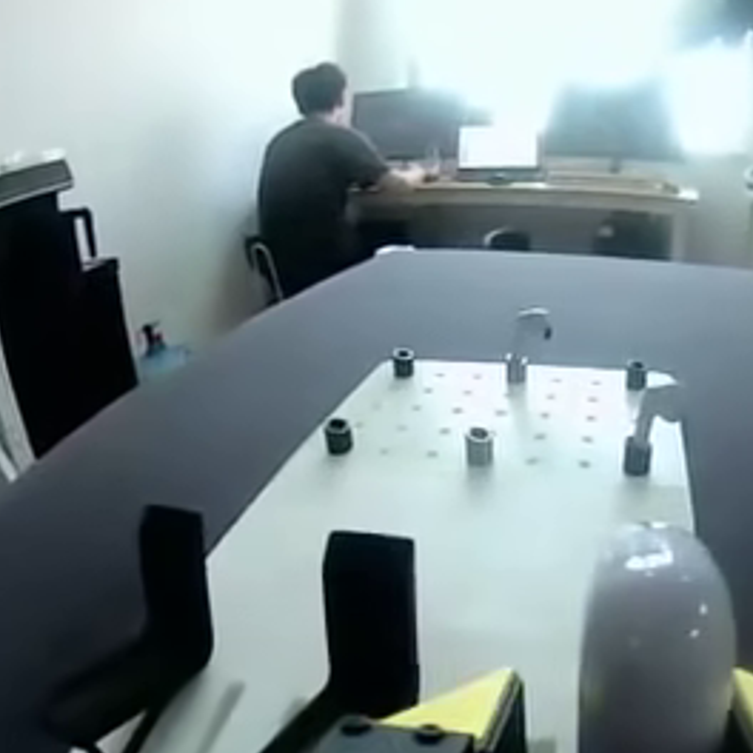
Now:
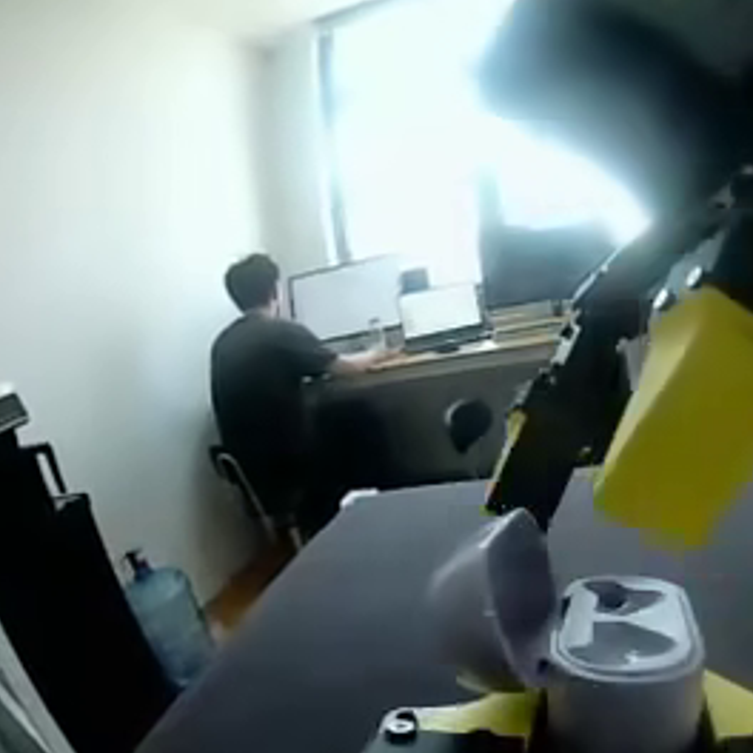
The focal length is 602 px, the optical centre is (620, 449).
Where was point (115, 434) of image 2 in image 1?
[155, 212]
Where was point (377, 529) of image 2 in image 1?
[409, 268]
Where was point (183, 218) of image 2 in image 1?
[262, 20]
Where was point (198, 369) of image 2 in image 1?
[249, 162]
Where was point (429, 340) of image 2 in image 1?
[482, 172]
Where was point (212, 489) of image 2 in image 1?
[240, 276]
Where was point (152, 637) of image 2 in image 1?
hidden
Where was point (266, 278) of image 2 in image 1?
[333, 86]
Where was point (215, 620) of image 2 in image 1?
hidden
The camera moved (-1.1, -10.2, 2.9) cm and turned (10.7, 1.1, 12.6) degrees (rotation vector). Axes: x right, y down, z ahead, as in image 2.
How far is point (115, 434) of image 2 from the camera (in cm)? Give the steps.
Same point in image 1: (155, 212)
Lens distortion: too large to triangulate
Estimated depth ~ 148.8 cm
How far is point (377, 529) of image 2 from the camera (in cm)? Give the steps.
Same point in image 1: (409, 268)
Lens distortion: too large to triangulate
Estimated depth ~ 54.8 cm
